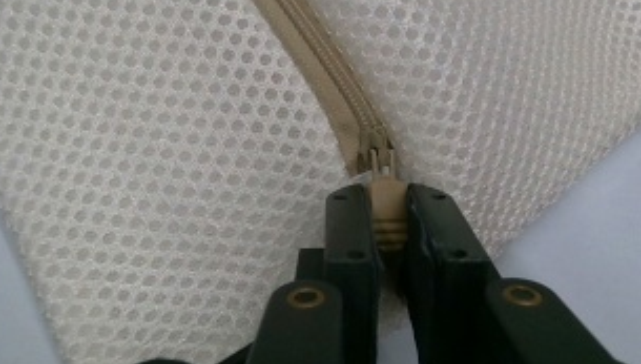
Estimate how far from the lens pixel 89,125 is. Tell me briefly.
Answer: 10.7 centimeters from the camera.
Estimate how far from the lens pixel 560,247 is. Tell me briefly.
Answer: 13.8 centimeters from the camera.
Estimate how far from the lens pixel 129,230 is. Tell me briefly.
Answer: 10.8 centimeters from the camera.
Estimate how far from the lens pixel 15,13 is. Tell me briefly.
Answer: 10.5 centimeters from the camera.
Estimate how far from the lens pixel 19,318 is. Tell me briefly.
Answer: 13.6 centimeters from the camera.
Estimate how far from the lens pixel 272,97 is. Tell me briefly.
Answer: 10.7 centimeters from the camera.
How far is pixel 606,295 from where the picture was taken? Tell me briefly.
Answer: Depth: 13.6 centimeters.
